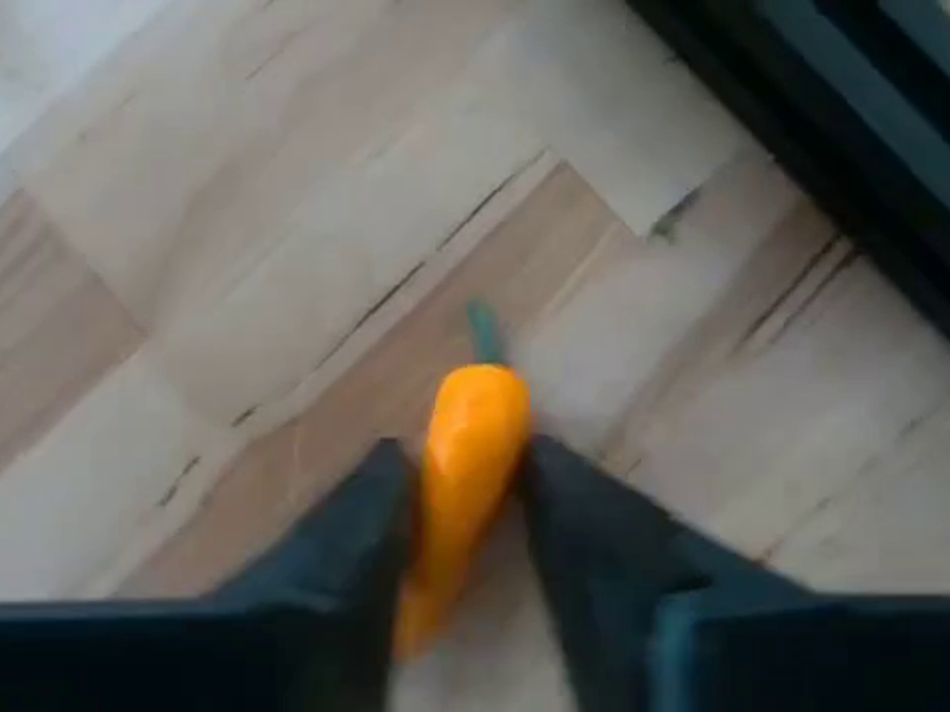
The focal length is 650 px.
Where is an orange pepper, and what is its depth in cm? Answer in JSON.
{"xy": [462, 465], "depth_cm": 9.6}
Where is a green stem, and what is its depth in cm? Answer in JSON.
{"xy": [477, 325], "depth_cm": 10.8}
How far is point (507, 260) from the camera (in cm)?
10.8
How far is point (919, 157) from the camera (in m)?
0.09
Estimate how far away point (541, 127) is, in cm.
10.8
